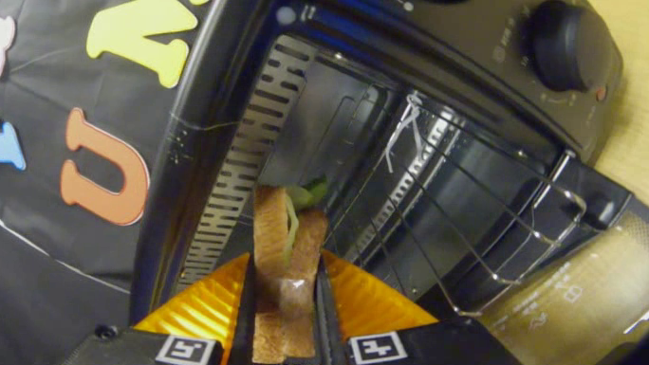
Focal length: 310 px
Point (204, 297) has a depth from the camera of 0.10 metres.
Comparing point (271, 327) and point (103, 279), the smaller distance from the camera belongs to point (271, 327).
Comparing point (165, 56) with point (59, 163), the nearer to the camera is point (165, 56).
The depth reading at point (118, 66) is 0.50 metres.
